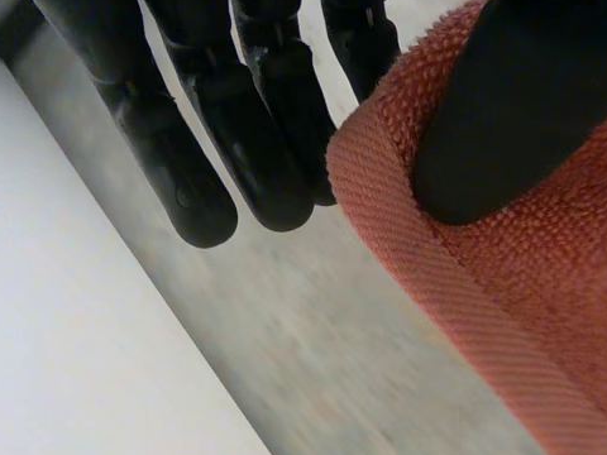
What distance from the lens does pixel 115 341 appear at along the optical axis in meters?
0.57

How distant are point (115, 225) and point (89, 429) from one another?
0.47 metres

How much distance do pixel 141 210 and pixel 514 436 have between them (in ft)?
2.07

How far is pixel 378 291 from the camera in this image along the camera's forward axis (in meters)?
0.55

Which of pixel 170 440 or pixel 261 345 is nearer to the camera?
pixel 170 440

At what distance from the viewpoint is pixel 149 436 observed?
469 millimetres

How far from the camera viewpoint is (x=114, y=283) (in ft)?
2.25

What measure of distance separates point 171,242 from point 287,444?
34.6 centimetres

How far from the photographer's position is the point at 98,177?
35.83 inches

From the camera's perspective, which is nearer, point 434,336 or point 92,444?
point 92,444

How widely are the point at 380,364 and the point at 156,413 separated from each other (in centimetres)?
23.2

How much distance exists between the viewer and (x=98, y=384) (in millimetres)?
487

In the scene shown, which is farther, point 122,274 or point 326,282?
point 122,274

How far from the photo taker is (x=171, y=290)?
0.72m

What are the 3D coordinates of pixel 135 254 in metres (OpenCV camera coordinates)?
(-0.257, 0.042, 0.784)

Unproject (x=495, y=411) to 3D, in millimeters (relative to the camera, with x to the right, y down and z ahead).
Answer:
(179, 172, 449)

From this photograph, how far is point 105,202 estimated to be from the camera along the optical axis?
87.4 cm

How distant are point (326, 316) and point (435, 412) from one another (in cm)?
16.1

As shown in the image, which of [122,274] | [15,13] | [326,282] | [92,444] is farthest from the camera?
[15,13]

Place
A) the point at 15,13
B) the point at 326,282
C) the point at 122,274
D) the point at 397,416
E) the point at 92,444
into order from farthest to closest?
the point at 15,13, the point at 122,274, the point at 326,282, the point at 397,416, the point at 92,444

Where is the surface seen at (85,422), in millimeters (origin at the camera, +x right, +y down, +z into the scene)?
(-186, 167, 434)

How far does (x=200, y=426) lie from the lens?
0.53m

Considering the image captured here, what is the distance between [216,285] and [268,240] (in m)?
0.10
